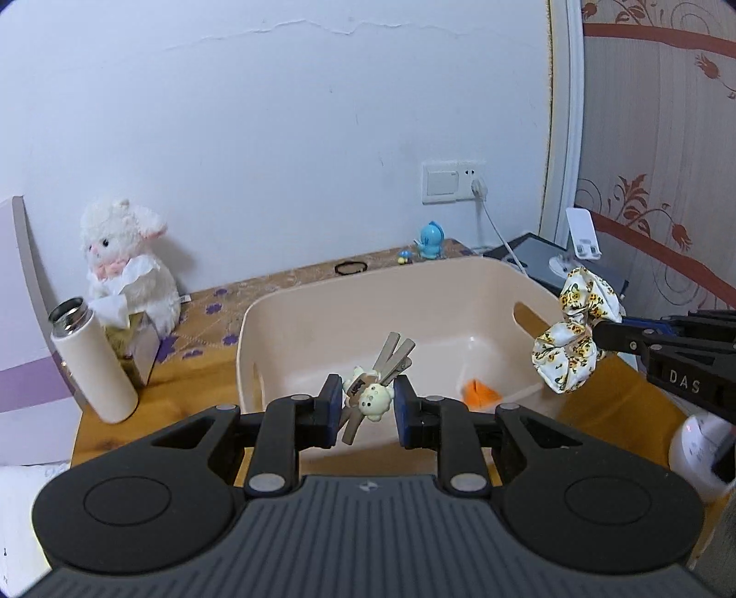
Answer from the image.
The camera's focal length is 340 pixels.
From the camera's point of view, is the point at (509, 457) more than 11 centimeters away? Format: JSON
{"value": false}

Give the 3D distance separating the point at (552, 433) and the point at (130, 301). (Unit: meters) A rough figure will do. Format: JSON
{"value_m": 0.51}

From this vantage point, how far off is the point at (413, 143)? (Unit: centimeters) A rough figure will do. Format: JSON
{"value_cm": 62}

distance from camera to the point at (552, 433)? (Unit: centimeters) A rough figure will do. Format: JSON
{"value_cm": 8}

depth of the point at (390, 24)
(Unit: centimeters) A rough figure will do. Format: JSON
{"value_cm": 48}

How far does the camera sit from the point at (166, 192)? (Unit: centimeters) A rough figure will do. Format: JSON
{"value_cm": 49}

